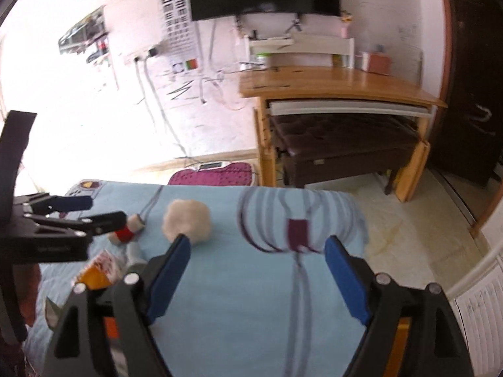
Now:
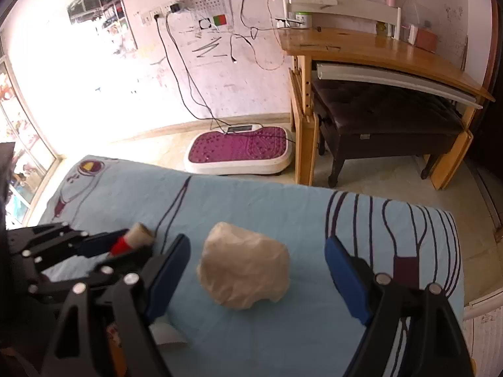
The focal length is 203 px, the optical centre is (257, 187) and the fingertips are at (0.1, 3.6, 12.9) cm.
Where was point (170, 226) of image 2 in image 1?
[148, 215]
